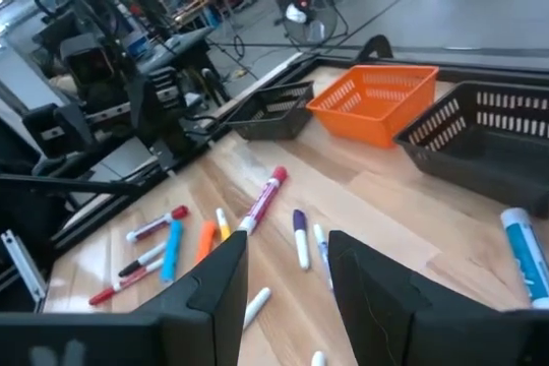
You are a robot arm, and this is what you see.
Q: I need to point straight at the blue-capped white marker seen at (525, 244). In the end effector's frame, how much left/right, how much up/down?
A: right 19.2cm / down 7.3cm
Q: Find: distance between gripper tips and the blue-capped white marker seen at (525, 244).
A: 23.8cm
